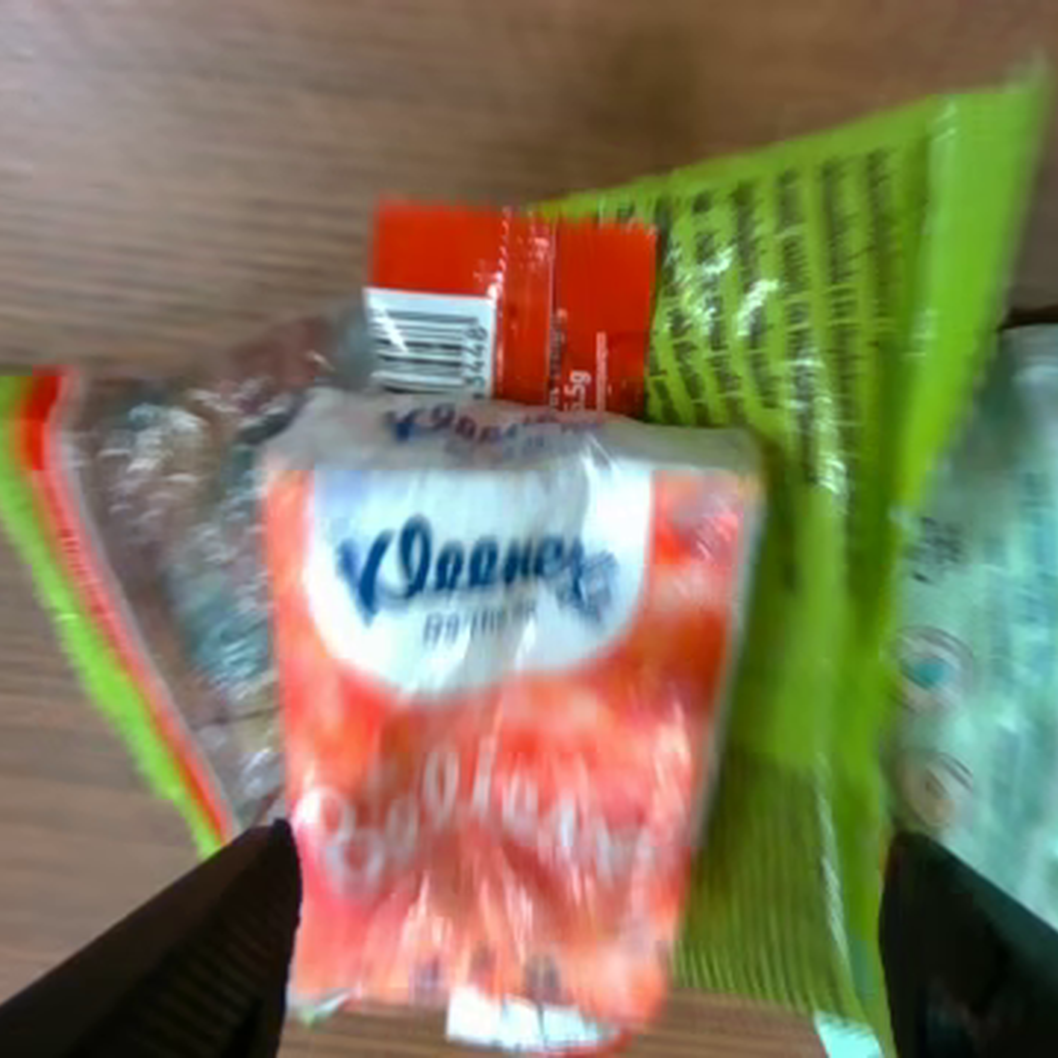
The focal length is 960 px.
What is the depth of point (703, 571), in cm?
9.7
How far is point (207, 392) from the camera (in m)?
0.135
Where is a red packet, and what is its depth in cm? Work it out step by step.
Pixel: (509, 292)
Edge pixels: (369, 293), (649, 322)
Span in pixels = √((649 - 369)² + (322 - 293)²) = 281 px
Actual span ≈ 3.2 cm
Depth = focal length · actual span / span in pixels = 960 · 3.2 / 281 = 10.9 cm
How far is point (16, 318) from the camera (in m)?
0.153
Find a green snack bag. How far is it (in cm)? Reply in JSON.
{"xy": [836, 233], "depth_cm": 10.3}
